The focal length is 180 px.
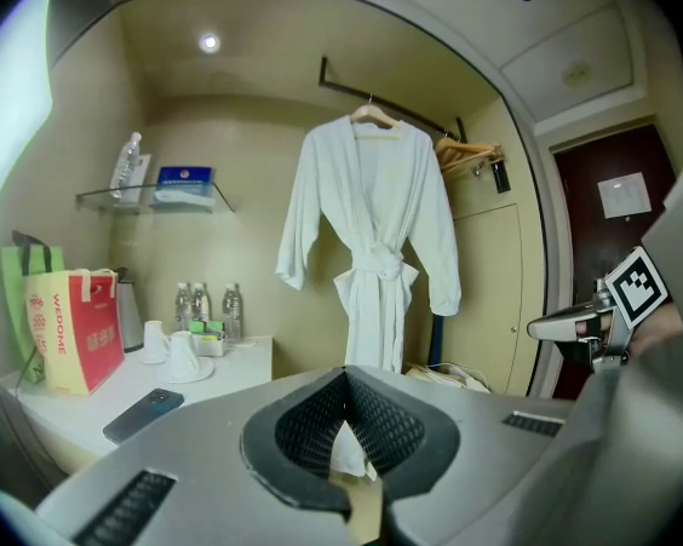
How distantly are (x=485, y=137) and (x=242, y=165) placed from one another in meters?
1.157

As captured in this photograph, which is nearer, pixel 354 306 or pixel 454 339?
pixel 354 306

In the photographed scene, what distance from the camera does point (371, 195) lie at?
21.52 inches

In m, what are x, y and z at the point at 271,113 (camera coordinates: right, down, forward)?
(-0.331, -0.763, 0.677)

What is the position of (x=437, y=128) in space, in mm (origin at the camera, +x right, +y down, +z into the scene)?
(446, -671, 662)

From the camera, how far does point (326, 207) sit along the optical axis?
21.72 inches

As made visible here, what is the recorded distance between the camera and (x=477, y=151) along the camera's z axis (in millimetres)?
561

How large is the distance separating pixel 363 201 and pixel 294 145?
1.617 ft

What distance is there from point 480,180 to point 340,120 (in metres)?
0.719

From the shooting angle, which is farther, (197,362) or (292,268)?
(292,268)

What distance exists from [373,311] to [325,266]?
1.099 feet

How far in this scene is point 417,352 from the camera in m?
0.911

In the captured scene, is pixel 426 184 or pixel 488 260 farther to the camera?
pixel 488 260

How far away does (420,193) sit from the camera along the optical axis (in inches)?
20.69

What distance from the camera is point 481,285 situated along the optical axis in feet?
2.482

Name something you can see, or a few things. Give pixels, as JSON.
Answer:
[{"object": "wooden hanger", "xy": [371, 115]}]

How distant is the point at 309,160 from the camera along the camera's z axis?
1.832ft

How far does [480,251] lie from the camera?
2.498 ft
